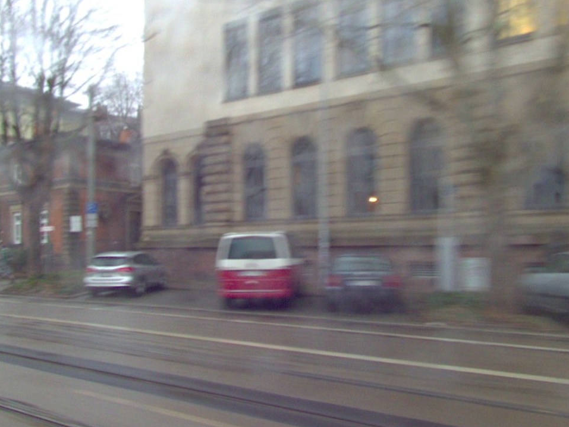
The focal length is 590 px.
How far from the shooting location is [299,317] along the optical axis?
13.7m

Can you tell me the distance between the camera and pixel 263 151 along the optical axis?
24.6 m

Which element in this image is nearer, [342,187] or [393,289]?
[393,289]

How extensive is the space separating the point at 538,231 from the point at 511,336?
645cm

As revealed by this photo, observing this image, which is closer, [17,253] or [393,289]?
[393,289]

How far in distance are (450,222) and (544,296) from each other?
592 centimetres

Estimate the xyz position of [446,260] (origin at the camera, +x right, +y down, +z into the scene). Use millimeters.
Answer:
(4833, 1392, 18777)

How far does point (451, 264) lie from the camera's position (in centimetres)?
1625

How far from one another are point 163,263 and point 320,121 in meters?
9.63

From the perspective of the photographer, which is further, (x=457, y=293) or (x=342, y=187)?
(x=342, y=187)

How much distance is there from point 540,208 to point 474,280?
8.89ft

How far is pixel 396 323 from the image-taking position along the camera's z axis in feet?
41.8

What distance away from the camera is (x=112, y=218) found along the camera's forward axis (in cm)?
3287

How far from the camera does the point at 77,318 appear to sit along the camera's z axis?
42.4 feet

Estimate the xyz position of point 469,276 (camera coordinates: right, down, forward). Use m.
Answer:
(5.24, 1.76, 17.81)

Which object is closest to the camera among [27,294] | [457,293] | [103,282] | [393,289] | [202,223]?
[393,289]

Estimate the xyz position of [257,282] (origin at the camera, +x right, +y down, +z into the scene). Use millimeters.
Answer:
(-704, 1692, 14914)

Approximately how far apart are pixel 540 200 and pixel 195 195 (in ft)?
45.4

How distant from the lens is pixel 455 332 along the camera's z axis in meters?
12.5

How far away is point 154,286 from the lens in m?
21.2

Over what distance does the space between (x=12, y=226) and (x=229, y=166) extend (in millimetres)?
17029

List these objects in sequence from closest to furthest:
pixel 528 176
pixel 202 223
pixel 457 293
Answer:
pixel 528 176 → pixel 457 293 → pixel 202 223

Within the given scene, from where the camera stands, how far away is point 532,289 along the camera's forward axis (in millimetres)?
13667
